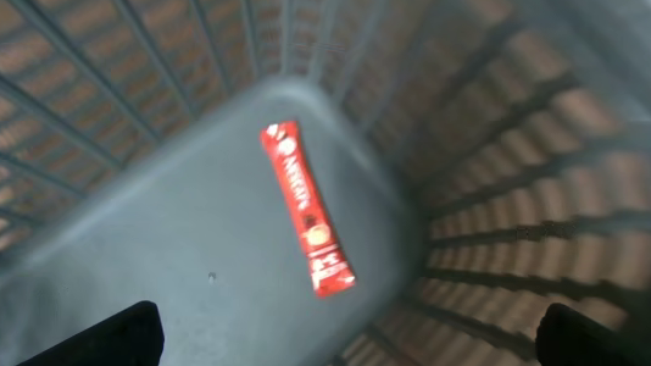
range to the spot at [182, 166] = 0.355 meters
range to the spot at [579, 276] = 0.178 meters
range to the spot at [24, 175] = 0.267 meters
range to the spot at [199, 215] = 0.346 meters
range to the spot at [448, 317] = 0.241 meters
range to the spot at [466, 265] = 0.275 meters
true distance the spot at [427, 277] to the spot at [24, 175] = 0.295 meters
